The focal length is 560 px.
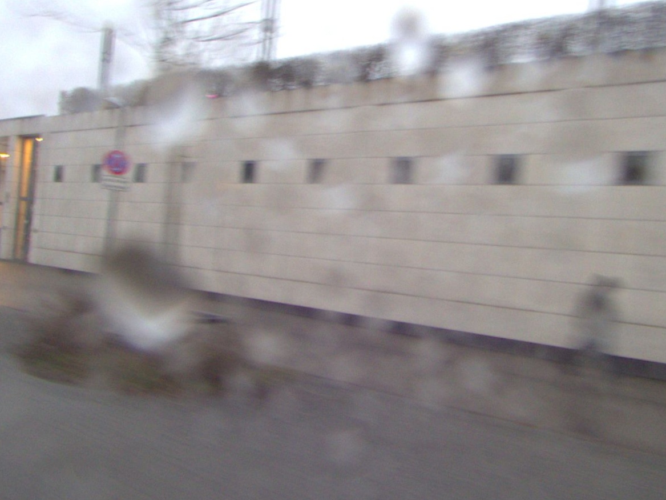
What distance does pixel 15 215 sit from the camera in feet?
76.4

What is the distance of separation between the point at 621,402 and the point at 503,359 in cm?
290

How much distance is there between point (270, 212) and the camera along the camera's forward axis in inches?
597

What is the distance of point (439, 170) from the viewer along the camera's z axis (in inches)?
488

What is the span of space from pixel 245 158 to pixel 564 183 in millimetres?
8584

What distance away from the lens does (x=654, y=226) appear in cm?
990

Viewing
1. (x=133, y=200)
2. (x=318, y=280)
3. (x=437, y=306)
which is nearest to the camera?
(x=437, y=306)

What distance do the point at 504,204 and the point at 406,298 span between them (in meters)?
2.90

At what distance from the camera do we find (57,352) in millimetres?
6536

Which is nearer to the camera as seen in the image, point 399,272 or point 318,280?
point 399,272

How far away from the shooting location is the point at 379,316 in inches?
509

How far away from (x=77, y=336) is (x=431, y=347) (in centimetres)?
624

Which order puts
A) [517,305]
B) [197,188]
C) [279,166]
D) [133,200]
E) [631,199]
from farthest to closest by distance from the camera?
[133,200] → [197,188] → [279,166] → [517,305] → [631,199]

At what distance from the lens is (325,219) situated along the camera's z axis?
1406cm

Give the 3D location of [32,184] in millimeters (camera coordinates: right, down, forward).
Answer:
(-11863, -2459, 22876)

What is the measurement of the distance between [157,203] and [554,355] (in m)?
12.6

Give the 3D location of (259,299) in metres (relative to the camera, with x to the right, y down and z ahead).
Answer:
(-1.94, 1.27, 15.08)

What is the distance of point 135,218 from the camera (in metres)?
18.5

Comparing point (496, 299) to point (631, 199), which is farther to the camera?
point (496, 299)

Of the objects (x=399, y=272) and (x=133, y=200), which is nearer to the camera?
(x=399, y=272)

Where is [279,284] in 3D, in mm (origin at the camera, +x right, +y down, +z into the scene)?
(-1391, 879, 14727)

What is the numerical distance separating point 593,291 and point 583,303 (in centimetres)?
25

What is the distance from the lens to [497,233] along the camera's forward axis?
454 inches
